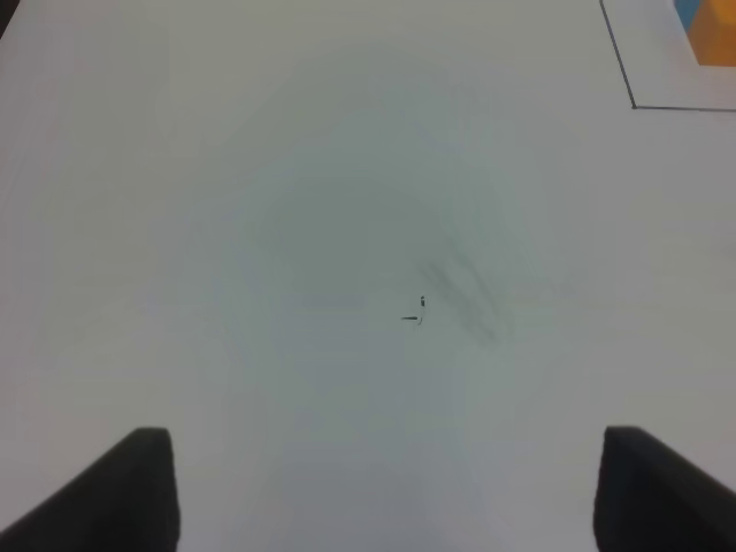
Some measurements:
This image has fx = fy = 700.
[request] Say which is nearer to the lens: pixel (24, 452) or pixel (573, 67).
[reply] Pixel (24, 452)
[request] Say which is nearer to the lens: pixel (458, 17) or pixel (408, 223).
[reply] Pixel (408, 223)
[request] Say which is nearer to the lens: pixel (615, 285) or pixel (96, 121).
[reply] Pixel (615, 285)
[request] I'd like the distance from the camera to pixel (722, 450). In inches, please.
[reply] 14.3 inches
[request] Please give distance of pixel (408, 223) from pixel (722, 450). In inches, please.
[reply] 8.4 inches
